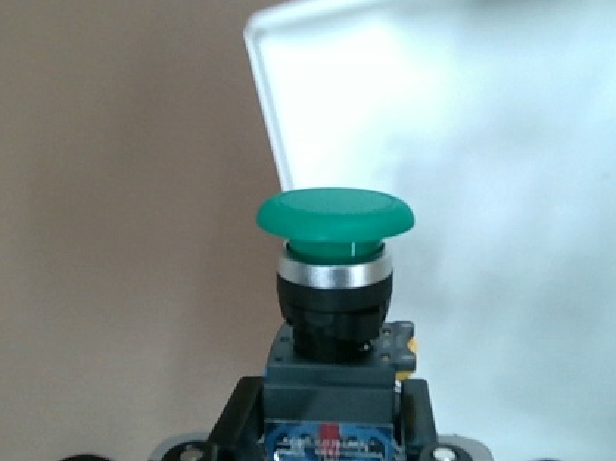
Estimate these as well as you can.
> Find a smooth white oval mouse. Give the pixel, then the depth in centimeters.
I can't see the smooth white oval mouse here.
> Camera-to-white tray floor at pixel (x=606, y=218) range? Tell me briefly.
It's 23.8 cm away.
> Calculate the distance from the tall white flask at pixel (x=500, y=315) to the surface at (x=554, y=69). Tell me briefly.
I can't spot any tall white flask.
> How far off is the surface at (x=31, y=34) from whoever took this picture? Tell me briefly.
Maybe 33.5 cm.
